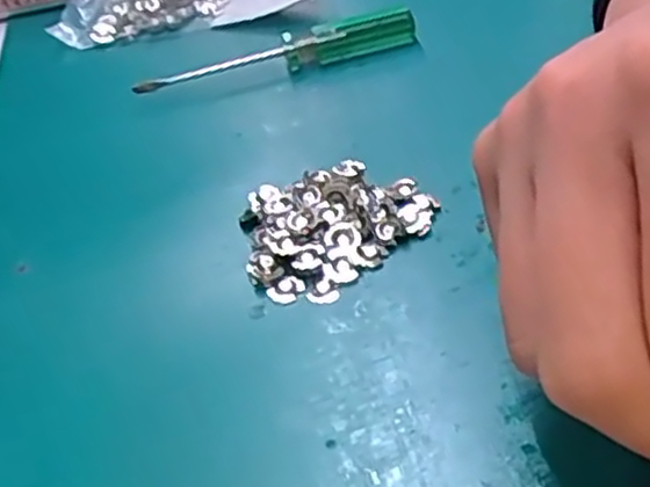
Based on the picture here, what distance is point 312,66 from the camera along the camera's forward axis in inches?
13.85

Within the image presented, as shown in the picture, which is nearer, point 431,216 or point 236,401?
point 236,401

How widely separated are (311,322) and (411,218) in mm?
50

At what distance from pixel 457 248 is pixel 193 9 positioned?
0.21 metres

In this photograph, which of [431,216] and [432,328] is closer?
[432,328]

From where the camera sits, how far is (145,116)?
1.131 feet

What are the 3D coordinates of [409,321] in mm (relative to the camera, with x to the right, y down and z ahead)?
(25, 23, 240)

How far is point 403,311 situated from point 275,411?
0.155ft

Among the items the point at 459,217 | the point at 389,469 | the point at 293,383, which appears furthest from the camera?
the point at 459,217

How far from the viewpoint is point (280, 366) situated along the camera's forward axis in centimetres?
23.7

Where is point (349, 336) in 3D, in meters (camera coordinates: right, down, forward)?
(0.008, 0.027, 0.240)

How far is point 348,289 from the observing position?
0.25 metres

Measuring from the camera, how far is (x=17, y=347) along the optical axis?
25.4 centimetres

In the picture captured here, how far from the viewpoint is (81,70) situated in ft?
1.26

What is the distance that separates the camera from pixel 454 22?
1.476 ft

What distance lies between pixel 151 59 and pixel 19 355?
0.18 m

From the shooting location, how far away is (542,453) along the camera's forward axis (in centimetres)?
20.2

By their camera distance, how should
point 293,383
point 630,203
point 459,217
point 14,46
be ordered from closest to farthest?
point 630,203 < point 293,383 < point 459,217 < point 14,46

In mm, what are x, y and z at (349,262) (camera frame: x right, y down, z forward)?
(8, 6, 258)

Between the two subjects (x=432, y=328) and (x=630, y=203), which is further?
(x=432, y=328)

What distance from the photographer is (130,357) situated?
0.25 m

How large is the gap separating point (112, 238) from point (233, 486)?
0.11 meters

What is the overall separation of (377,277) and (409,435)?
5.8cm
